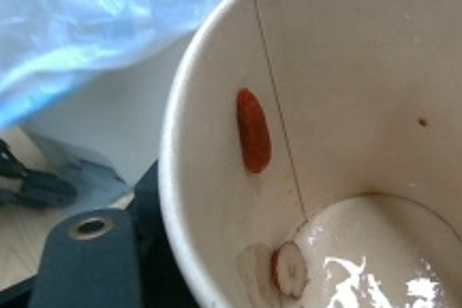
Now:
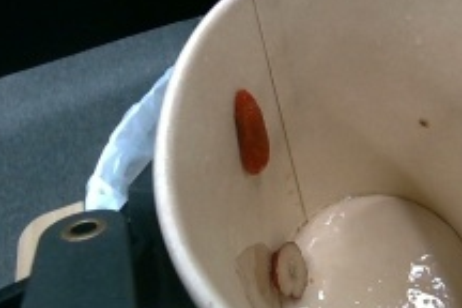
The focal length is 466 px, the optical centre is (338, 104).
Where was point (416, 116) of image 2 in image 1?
moved
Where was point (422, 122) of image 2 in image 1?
moved
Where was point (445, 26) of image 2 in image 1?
moved
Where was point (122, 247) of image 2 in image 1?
on the gripper
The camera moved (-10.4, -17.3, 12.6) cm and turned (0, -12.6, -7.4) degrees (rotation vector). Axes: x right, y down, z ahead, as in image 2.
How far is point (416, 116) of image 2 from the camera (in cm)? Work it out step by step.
Same point in image 1: it moved, so can't triangulate
Depth ≈ 14.0 cm
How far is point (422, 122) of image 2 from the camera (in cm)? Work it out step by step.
Same point in image 1: it moved, so can't triangulate
Depth ≈ 14.2 cm
